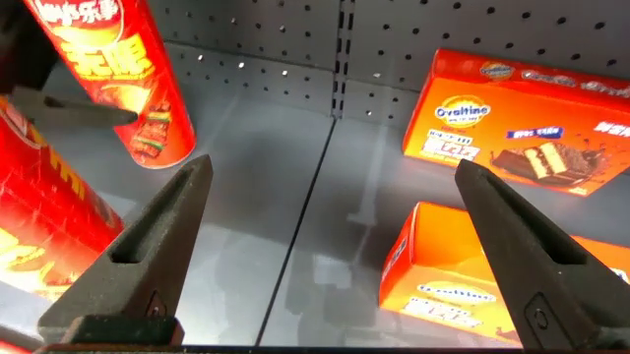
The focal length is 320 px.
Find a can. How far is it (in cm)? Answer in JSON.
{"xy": [101, 30], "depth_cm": 20.8}
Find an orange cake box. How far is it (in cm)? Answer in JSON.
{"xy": [530, 119], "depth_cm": 27.2}
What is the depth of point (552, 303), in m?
0.071
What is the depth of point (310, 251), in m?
0.288
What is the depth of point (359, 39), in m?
0.299
